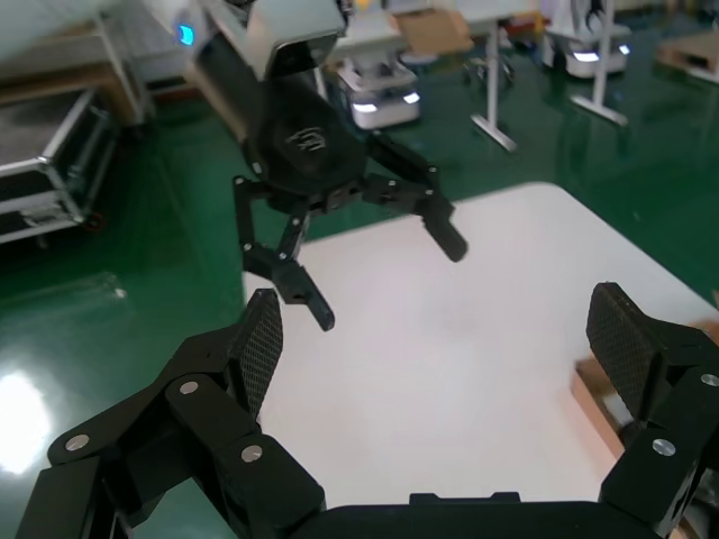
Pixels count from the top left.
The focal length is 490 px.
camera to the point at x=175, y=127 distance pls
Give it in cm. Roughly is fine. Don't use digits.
Three hundred forty centimetres

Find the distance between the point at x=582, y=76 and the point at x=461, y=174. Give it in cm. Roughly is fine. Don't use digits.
One hundred forty-three centimetres

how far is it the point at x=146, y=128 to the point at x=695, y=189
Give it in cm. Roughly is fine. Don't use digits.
Three hundred twenty-seven centimetres

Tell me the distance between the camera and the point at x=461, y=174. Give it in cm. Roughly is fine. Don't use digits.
Two hundred twenty-eight centimetres

